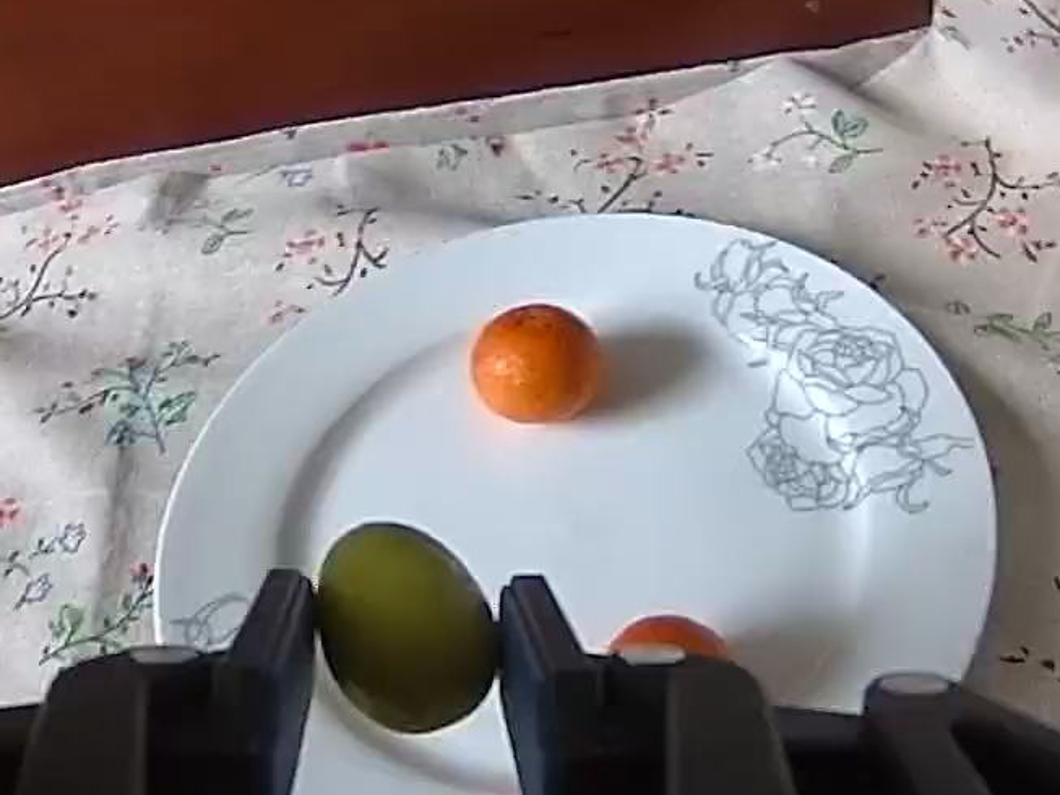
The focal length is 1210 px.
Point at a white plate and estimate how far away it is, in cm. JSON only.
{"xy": [781, 474], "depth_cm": 28.6}
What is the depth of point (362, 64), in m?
0.400
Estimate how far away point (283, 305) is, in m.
0.380
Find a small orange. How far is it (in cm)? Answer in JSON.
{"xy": [538, 364], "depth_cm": 30.1}
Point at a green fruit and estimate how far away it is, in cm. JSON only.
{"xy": [401, 614], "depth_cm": 13.2}
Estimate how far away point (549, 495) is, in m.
0.300
